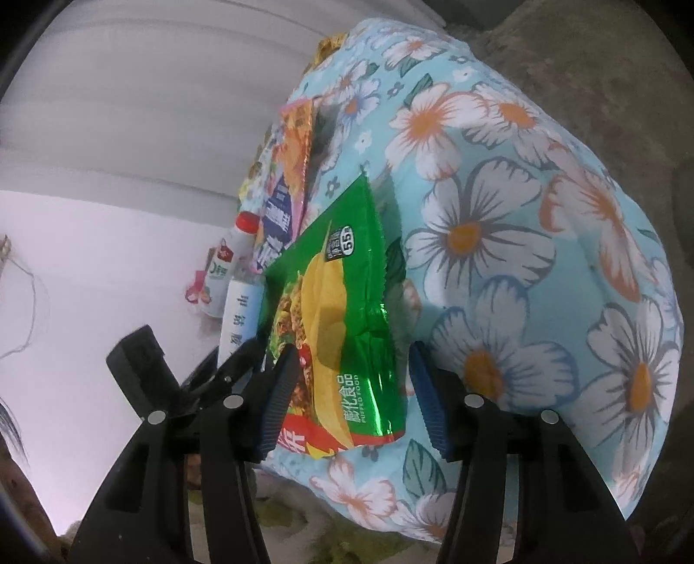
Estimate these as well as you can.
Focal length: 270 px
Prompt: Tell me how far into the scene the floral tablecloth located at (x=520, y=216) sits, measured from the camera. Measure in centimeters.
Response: ~7.3 cm.

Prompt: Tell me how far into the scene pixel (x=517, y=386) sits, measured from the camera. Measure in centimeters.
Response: ~6.6 cm.

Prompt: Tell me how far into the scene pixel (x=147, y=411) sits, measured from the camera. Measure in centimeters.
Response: ~15.6 cm.

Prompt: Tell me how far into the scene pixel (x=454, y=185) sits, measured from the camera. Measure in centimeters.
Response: ~9.5 cm.

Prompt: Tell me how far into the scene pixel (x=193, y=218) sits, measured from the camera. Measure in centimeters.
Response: ~110.1 cm.

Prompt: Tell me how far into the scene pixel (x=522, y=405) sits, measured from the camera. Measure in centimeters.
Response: ~6.3 cm.

